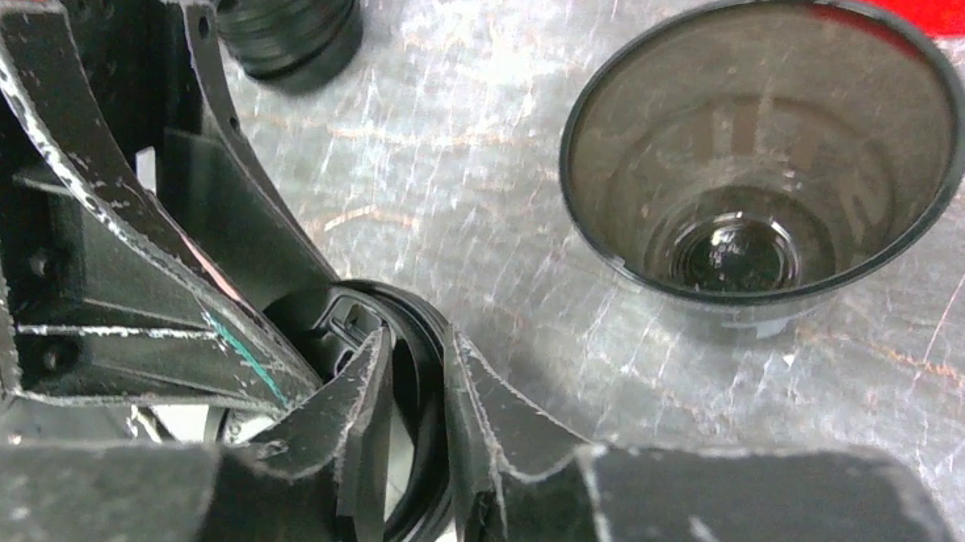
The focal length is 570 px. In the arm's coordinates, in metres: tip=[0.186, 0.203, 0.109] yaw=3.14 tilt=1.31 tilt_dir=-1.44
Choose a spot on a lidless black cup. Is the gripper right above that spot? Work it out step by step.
Lidless black cup: pixel (766, 135)
Where the gripper would land: (423, 344)
Error right in the image ≈ 0.100 m
Error up in the image ≈ 0.078 m
Image right, in the arm's axes = (cos(yaw), sin(yaw)) = (cos(3.14), sin(3.14)) = (-1.000, 0.002)
Image up, in the arm's axes = (-sin(yaw), cos(yaw)) = (-0.002, -1.000)
Move = error right · image right + error up · image up = 0.100 · (-1.000, 0.002) + 0.078 · (-0.002, -1.000) = (-0.100, -0.078) m
New position = tip + move = (0.186, 0.203) + (-0.100, -0.078) = (0.086, 0.125) m
Length of the move = √((-0.100)² + (-0.078)²) = 0.127 m
Lined up (within 0.02 m)? 0.127 ≥ 0.02, so no
